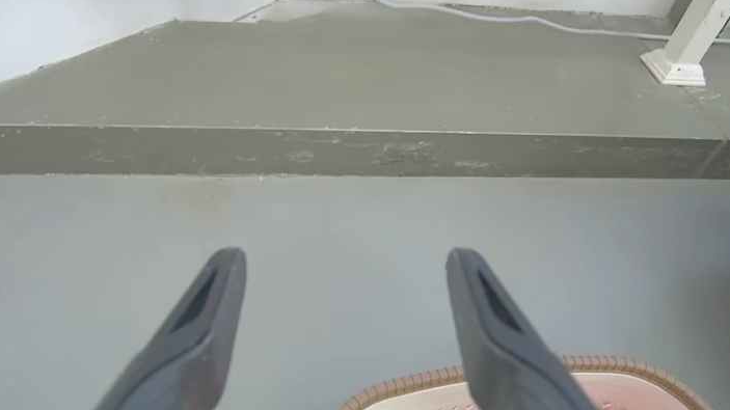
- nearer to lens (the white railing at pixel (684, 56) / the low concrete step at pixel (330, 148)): The low concrete step.
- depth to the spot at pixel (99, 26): 66.4 centimetres.
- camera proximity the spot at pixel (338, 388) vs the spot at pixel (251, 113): The spot at pixel (338, 388).
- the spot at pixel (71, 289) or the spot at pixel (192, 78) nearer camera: The spot at pixel (71, 289).
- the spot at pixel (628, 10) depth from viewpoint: 92.3 centimetres.
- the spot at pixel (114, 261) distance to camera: 53.6 centimetres.
